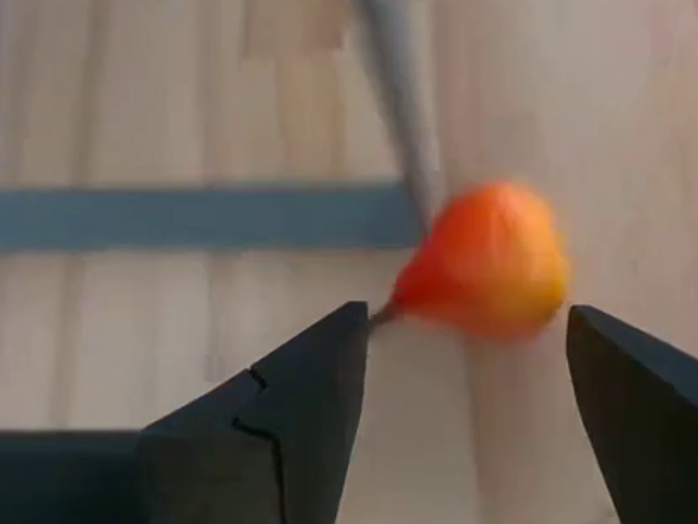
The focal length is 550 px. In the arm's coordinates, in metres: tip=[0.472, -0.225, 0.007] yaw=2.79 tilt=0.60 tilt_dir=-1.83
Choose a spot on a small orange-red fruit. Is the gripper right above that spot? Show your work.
Small orange-red fruit: at (484, 257)
Where the gripper would land: (478, 324)
Offset right in the picture ≈ 0.002 m
Offset up in the picture ≈ 0.013 m
Picture right, in the arm's axes = (cos(yaw), sin(yaw)) = (cos(2.79), sin(2.79)) = (-0.939, 0.344)
Picture up, in the arm's axes = (-sin(yaw), cos(yaw)) = (-0.344, -0.939)
Move = offset right × picture right + offset up × picture up = 0.002 × (-0.939, 0.344) + 0.013 × (-0.344, -0.939) = (-0.006, -0.012) m
Goal = tip + move = (0.472, -0.225) + (-0.006, -0.012) = (0.466, -0.237) m
Length of the move = √((-0.006)² + (-0.012)²) = 0.013 m
Lined up (within 0.02 m)? 0.013 < 0.02, so yes
